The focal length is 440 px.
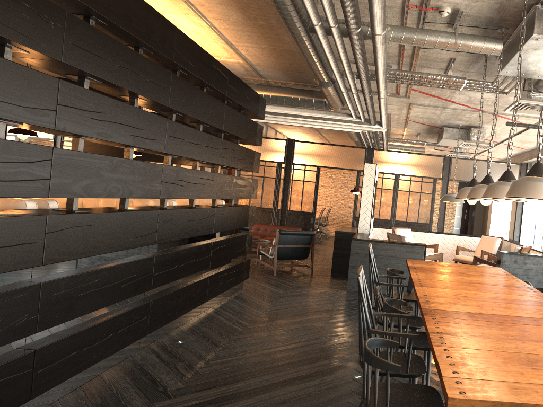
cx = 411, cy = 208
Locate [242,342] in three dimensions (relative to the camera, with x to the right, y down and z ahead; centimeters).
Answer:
(-159, 127, 416)

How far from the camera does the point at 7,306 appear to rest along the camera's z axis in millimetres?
2287

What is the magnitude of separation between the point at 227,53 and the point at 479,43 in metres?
3.38

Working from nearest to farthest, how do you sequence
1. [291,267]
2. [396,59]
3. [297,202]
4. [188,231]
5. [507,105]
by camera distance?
1. [188,231]
2. [396,59]
3. [507,105]
4. [291,267]
5. [297,202]

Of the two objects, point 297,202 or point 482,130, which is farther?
point 297,202

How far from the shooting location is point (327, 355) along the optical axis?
4.03 m

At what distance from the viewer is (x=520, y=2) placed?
11.3 ft

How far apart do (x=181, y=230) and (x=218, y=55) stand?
8.70 feet

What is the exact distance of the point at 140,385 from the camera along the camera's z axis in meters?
3.11

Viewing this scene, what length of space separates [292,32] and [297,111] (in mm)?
3433

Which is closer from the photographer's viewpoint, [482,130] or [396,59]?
[396,59]

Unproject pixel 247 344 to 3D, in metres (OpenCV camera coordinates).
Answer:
(-1.53, 1.28, 4.11)

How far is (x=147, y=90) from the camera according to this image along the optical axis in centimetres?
336

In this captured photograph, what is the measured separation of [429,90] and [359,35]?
3.02 m

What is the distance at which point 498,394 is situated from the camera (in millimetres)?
1650

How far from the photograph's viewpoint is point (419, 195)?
12.2 metres

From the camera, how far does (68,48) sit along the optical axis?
2.53 metres

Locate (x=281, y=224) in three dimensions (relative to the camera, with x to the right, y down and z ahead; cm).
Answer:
(-322, 42, 1096)

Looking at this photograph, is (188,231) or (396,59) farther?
(396,59)

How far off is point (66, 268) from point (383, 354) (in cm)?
207

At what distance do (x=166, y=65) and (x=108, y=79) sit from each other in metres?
1.07

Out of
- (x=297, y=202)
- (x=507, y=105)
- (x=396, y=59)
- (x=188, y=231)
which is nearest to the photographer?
(x=188, y=231)

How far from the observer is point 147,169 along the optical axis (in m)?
3.47
